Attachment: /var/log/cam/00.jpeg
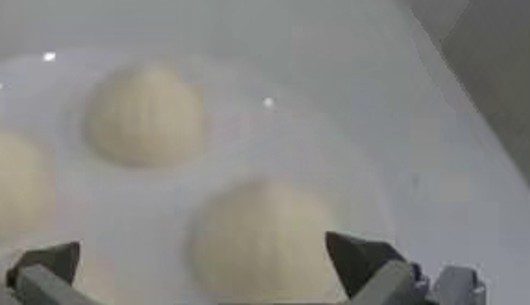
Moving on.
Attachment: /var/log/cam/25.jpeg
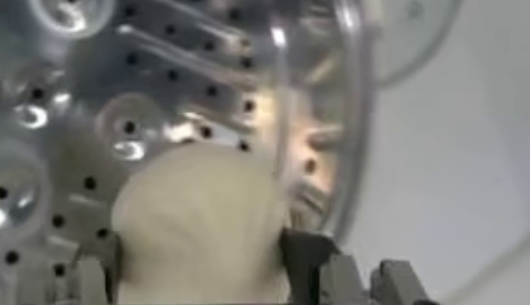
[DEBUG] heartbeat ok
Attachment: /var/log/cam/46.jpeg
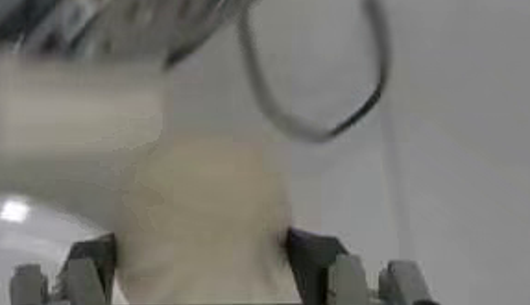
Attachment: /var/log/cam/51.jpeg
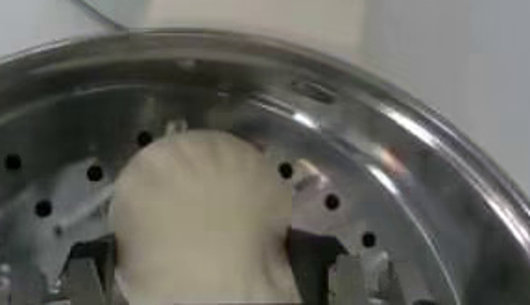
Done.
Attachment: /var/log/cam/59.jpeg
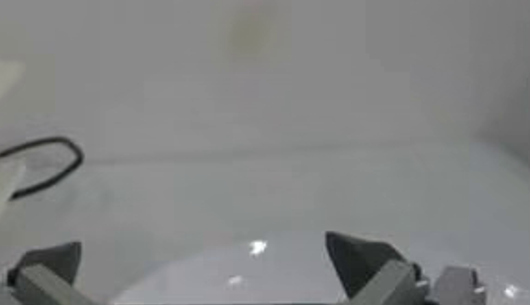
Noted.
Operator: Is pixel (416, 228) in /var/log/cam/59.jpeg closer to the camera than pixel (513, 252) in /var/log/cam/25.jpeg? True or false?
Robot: True.
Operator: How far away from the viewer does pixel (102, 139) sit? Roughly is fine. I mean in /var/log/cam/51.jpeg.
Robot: 10 in.
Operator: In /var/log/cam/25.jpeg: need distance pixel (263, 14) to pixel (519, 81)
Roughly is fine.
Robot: 17 in.
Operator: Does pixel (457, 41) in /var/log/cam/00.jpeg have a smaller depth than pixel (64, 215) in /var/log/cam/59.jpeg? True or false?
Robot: False.
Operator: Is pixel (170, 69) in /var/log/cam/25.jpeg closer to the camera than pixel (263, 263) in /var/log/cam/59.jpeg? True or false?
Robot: True.
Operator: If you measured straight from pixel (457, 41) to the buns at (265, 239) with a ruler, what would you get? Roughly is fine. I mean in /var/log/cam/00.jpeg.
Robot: 20 in.
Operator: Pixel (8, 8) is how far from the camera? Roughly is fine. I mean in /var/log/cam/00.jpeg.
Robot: 22 in.
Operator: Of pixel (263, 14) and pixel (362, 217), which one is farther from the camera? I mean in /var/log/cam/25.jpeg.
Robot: Pixel (362, 217).
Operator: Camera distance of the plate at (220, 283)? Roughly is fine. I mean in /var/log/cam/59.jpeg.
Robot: 17 in.
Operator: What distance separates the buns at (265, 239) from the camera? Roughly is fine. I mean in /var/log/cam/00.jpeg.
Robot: 12 in.
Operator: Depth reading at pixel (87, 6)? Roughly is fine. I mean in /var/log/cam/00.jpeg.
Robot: 24 in.
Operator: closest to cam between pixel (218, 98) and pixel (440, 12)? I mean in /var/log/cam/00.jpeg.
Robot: Pixel (218, 98).
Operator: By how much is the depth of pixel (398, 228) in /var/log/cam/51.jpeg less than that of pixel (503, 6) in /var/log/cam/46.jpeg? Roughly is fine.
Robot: 17 in.
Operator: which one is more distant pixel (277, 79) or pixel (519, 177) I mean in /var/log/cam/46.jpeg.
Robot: Pixel (519, 177).
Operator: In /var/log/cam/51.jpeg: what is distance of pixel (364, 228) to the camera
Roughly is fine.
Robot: 11 in.
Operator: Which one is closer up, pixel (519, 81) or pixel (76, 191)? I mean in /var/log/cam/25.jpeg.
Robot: Pixel (76, 191).
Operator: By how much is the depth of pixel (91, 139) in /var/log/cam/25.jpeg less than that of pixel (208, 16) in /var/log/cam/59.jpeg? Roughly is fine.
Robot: 13 in.
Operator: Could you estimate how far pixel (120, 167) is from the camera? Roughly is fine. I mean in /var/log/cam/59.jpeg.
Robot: 26 in.
